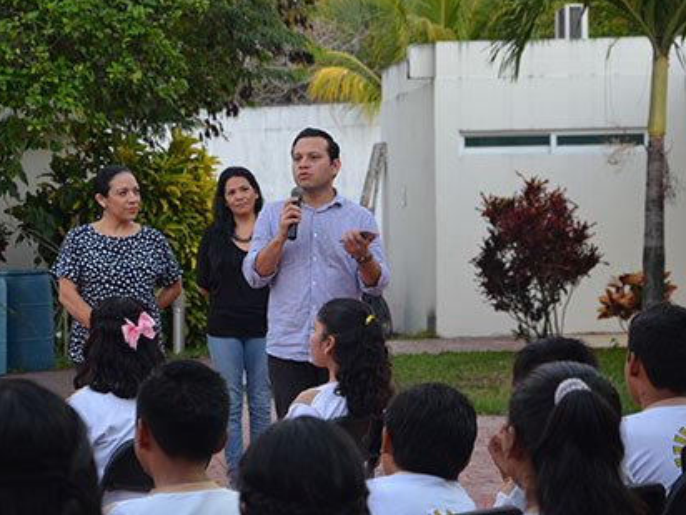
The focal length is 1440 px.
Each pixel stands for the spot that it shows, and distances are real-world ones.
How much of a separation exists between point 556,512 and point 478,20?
2135cm

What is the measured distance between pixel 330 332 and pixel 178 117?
8.73 m

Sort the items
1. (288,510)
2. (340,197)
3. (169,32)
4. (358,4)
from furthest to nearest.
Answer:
1. (358,4)
2. (169,32)
3. (340,197)
4. (288,510)

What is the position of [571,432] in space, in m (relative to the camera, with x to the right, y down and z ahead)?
(0.48, 0.36, 3.01)

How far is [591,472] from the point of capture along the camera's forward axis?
118 inches

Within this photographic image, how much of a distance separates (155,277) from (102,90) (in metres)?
4.70

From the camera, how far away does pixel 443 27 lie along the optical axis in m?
23.8

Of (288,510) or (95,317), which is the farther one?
(95,317)

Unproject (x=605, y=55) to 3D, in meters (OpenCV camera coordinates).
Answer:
(3.05, -2.34, 16.89)

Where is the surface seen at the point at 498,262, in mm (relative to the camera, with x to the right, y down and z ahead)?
(1507, 49, 14007)

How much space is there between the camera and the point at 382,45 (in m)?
25.4

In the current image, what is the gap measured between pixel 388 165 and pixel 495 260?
6542 millimetres

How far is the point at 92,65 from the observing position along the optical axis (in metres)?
11.0

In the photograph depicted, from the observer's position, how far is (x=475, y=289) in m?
17.0

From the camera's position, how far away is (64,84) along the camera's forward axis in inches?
414

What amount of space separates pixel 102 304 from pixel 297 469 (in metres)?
2.80

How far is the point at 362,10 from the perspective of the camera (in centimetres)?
2609

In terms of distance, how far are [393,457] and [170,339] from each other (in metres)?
12.0

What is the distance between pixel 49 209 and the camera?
15.1 m

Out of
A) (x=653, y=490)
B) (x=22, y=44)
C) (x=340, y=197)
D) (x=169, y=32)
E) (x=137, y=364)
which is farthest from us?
(x=169, y=32)

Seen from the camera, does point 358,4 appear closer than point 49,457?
No

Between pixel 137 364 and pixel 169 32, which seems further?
pixel 169 32

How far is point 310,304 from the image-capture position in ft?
21.1
